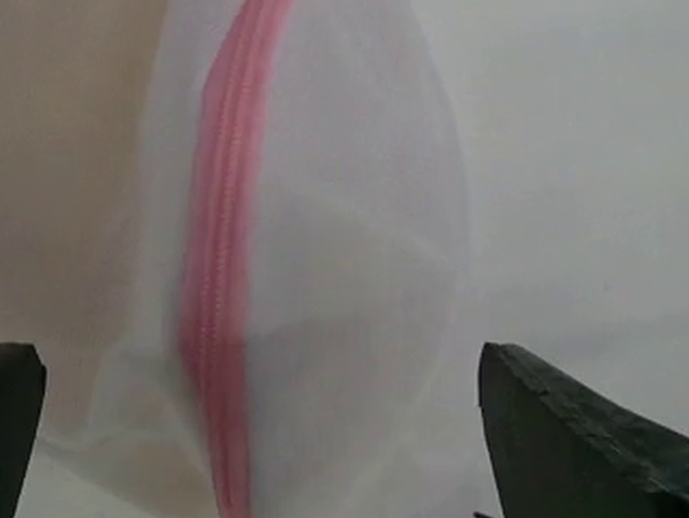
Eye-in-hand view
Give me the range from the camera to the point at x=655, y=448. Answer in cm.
Looks like 9.5 centimeters.

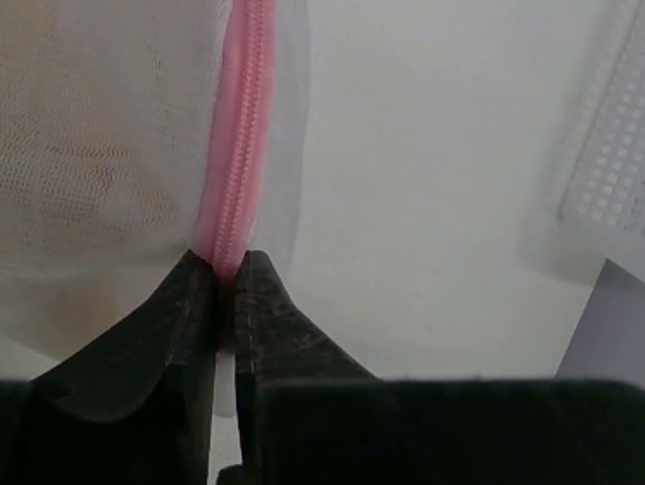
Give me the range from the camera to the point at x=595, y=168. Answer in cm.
Looks like 55.9 centimeters.

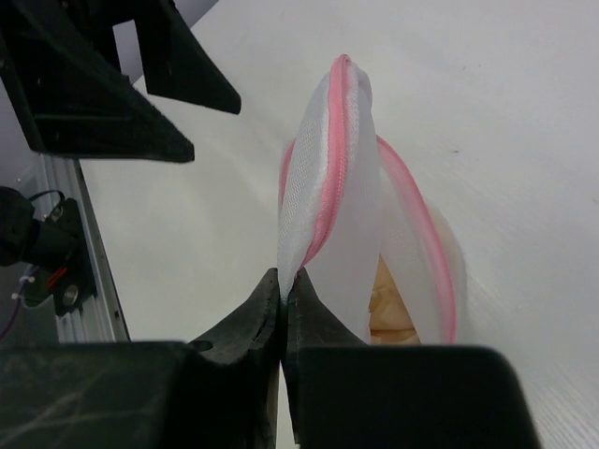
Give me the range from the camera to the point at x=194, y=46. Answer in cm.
Looks like 25.1 centimeters.

